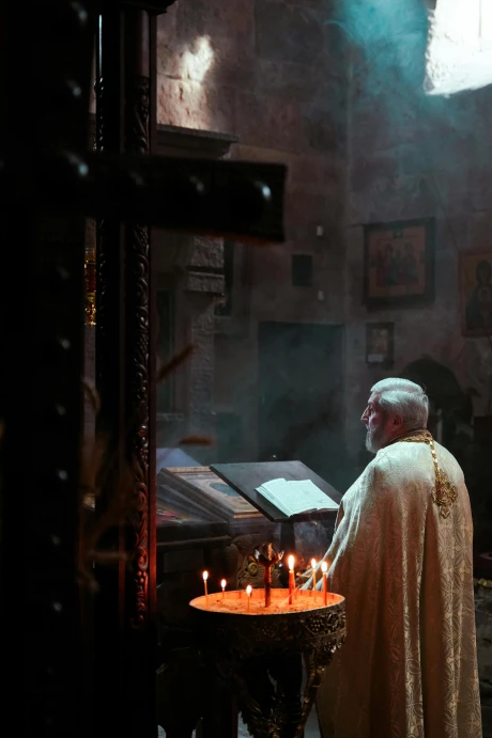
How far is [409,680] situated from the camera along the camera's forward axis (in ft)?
15.3

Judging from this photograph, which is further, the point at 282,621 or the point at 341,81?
the point at 341,81

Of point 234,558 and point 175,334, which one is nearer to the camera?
point 234,558

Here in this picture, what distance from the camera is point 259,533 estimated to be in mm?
5167

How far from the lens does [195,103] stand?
35.0 ft

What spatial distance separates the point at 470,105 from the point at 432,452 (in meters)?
6.35

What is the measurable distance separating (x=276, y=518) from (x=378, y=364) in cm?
658

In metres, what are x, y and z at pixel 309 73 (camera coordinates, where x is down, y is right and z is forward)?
(-2.90, 0.62, 11.62)

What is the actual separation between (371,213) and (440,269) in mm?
1102

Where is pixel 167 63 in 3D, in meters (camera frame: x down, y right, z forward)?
(-2.67, -0.69, 10.35)

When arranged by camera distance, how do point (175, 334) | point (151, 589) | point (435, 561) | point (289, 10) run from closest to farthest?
point (151, 589)
point (435, 561)
point (175, 334)
point (289, 10)

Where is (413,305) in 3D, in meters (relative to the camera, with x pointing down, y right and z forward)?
(-0.59, 1.57, 11.13)

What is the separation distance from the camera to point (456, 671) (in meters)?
4.84

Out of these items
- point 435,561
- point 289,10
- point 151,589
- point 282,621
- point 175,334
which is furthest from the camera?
point 289,10

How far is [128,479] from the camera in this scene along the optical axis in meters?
1.37

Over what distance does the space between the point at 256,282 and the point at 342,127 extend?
1970 millimetres

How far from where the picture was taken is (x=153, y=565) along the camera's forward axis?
10.3 feet

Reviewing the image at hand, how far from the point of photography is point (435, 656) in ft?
15.6

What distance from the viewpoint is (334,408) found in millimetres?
11704

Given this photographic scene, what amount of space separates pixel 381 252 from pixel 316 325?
3.13 ft

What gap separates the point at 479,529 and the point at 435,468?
4.46 meters

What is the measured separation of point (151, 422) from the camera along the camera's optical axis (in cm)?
316

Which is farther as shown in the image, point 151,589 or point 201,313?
point 201,313
